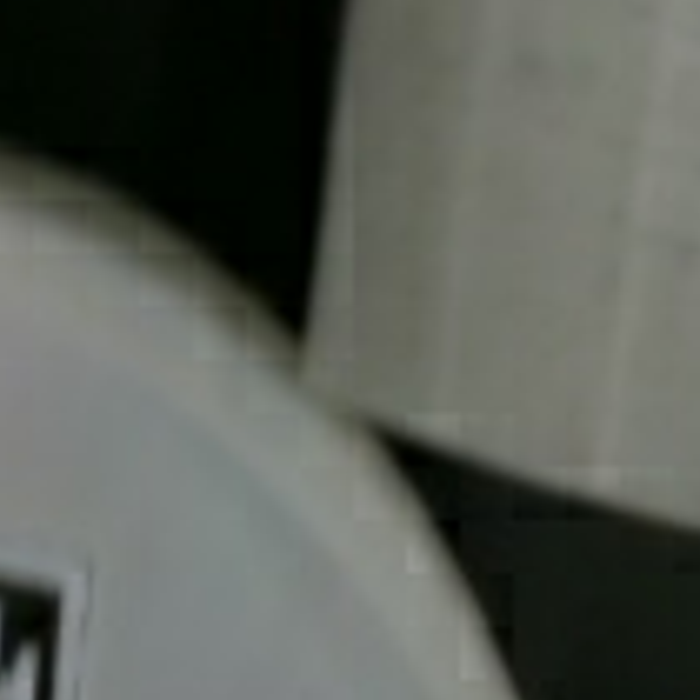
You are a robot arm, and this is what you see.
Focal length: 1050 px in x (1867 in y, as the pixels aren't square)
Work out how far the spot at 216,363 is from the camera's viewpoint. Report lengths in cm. About 11.2 cm.
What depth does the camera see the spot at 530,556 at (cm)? It's roughly 13.9 cm from the lens.
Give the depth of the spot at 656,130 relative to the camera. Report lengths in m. Somewhere near 0.087 m.
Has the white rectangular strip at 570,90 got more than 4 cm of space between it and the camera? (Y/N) Y
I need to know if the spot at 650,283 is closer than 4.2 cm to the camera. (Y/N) N
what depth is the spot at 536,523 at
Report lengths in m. I'd estimate 0.138 m.
